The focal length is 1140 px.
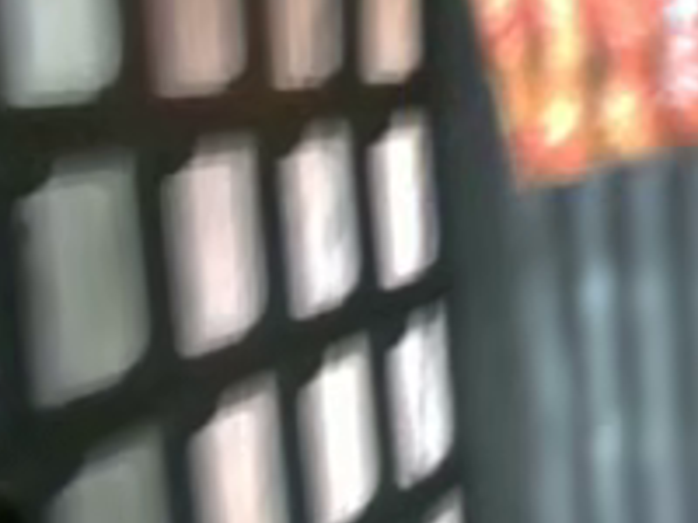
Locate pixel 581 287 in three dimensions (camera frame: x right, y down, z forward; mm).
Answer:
(44, 5, 212)

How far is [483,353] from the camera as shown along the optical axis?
0.225 m

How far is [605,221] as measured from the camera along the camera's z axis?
20.7 cm

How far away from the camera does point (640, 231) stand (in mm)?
204

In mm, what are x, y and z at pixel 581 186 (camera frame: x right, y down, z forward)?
(43, -14, 207)

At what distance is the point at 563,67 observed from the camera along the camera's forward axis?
175mm

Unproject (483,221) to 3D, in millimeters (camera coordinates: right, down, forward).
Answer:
(26, -8, 219)

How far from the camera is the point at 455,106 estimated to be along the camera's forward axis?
215 mm

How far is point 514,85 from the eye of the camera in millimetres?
180

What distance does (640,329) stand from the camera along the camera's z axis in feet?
0.682

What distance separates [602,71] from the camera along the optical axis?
171 millimetres

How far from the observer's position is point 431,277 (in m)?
0.219
